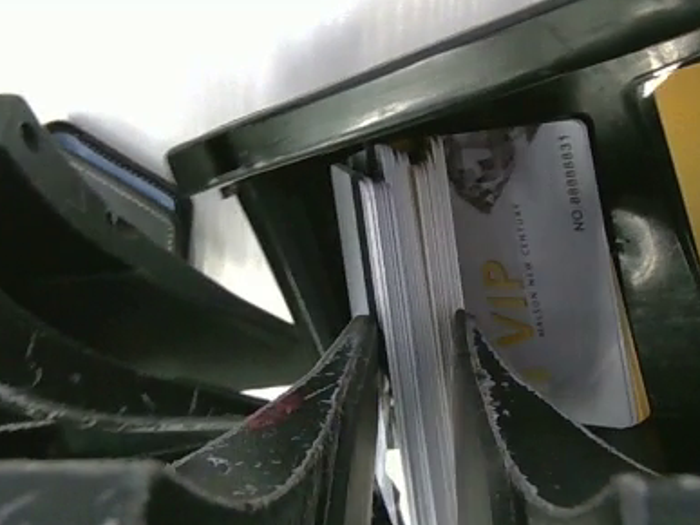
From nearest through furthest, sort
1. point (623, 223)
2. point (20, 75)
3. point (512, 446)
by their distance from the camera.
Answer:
point (512, 446) < point (623, 223) < point (20, 75)

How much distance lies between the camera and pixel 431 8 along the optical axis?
181mm

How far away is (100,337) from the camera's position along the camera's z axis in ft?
0.672

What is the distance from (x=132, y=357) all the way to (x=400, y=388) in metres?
0.098

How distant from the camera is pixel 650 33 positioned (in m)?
0.095

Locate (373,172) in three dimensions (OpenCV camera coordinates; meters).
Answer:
(0.005, -0.018, 0.145)

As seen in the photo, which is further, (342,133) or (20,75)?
(20,75)

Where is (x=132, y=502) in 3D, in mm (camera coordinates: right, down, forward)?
(-10, 11, 35)

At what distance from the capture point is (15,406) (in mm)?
148

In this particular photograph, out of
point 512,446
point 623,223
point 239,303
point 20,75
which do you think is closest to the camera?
point 512,446

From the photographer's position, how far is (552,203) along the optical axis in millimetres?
157

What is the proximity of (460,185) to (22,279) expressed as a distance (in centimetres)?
11.2

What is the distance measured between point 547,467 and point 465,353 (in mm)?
46

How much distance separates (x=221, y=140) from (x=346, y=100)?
0.099 ft

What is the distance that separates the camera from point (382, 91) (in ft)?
0.402

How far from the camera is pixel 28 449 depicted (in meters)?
0.165

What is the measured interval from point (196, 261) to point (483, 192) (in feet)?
0.486

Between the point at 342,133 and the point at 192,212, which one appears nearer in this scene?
the point at 342,133

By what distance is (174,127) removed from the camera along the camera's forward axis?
258 millimetres

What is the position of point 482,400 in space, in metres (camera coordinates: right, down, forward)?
(0.018, 0.019, 0.097)

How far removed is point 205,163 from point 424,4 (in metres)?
0.076

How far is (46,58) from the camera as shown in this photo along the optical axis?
0.945ft

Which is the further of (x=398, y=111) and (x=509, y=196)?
(x=509, y=196)
